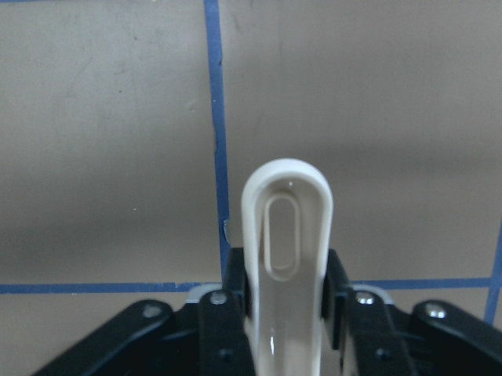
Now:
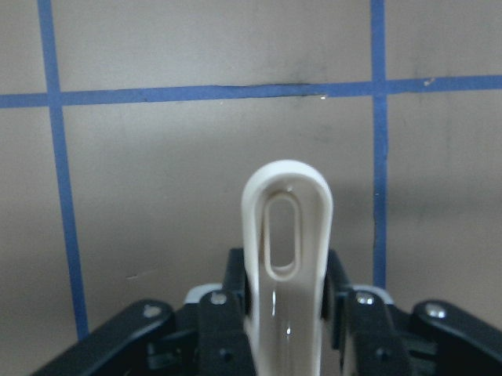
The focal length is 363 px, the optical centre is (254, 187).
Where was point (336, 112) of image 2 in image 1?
[168, 15]
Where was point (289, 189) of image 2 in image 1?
moved
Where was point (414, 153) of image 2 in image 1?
[247, 59]
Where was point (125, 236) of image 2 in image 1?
out of view
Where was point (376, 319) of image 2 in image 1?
on the gripper
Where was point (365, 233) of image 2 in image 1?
[204, 139]
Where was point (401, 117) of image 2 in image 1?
[233, 22]
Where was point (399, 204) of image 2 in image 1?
[235, 111]
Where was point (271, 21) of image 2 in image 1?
out of view
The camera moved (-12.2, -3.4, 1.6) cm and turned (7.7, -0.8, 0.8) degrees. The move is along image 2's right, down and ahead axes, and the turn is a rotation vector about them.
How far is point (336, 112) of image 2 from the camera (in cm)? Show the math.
In image 1: (168, 15)
Lens distortion: small
With the camera's turn undone = (168, 15) rotated by (-7.7, 0.8, -0.8) degrees = (176, 73)
Shift in x = 176 − 336 = -160 px
Pixels from centre = 176 − 254 = -78 px
Depth = (focal length × move right − pixels from centre × move ahead) ÷ shift = (363 × (-12.2) − (-78) × 1.6) ÷ (-160) = (-4428.6 − (-124.8)) ÷ (-160) = -4303.8 ÷ (-160) = 26.9 cm
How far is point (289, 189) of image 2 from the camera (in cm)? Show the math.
In image 1: it moved, so can't triangulate
Depth by eye ≈ 13.7 cm
